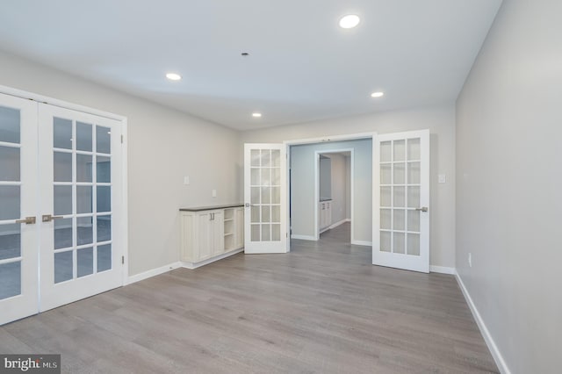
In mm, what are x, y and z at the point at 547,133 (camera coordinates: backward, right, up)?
(-1167, 1219, 247)

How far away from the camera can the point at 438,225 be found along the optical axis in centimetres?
374

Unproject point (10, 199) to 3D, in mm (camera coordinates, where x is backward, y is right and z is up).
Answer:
(-2352, -2497, -117)

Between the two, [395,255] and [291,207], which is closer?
[395,255]

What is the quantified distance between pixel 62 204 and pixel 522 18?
13.2ft

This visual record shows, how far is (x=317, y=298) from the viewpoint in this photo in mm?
2850

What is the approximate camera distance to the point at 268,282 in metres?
3.35

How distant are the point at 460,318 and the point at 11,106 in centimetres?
463

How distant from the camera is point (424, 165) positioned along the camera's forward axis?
3680 mm

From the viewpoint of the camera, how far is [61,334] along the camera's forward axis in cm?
217

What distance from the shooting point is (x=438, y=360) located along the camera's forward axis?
5.96 feet

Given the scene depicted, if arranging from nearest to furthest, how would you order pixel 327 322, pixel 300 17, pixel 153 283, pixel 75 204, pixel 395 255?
pixel 300 17
pixel 327 322
pixel 75 204
pixel 153 283
pixel 395 255

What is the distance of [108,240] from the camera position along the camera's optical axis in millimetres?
3104

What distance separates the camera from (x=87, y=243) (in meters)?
2.89

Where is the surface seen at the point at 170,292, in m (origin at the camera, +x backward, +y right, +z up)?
(-3.02, -1.30, -1.25)

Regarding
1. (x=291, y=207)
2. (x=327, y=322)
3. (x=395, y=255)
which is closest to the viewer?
(x=327, y=322)

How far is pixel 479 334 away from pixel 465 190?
1.48m

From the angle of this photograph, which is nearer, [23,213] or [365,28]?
[365,28]

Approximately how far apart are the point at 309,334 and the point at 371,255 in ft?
9.36

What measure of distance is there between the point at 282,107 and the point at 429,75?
6.50 ft

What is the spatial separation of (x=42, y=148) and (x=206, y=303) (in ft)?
7.46

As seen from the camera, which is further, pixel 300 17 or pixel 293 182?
pixel 293 182

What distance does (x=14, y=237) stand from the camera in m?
2.38
